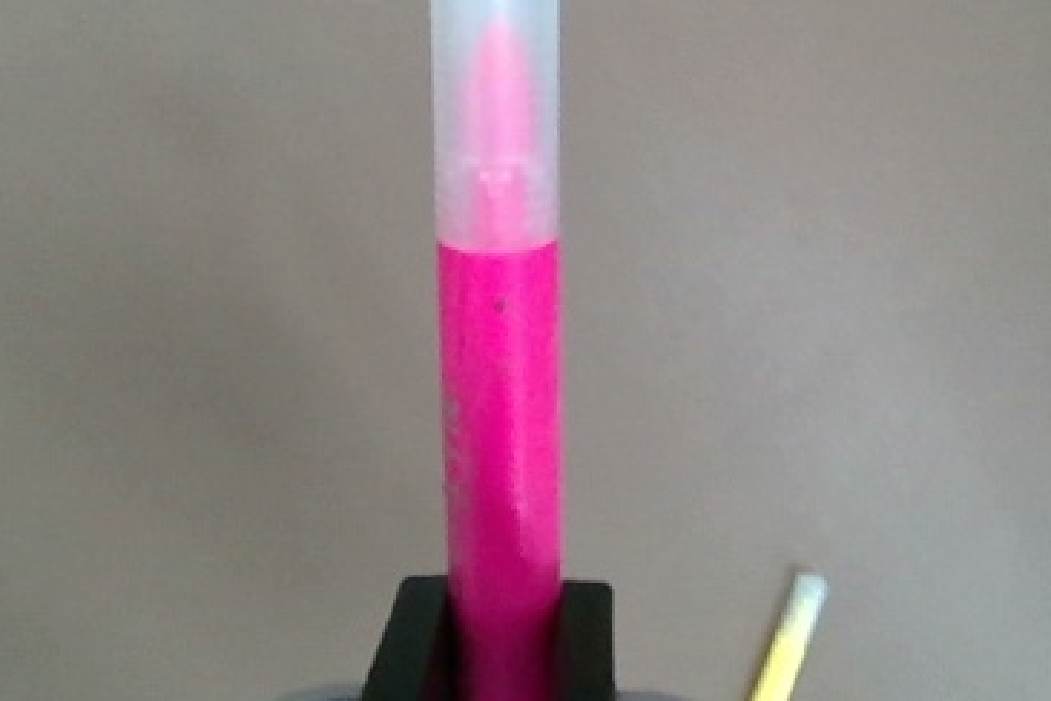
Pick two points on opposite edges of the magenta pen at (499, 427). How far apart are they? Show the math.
True size ≈ 1.4 cm
Edge pixels: (443, 428), (558, 427)
Apparent size = √((558 − 443)² + (428 − 427)²) = 115 px
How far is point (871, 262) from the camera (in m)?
0.525
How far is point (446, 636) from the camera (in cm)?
14.9
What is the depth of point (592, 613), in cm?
14.7
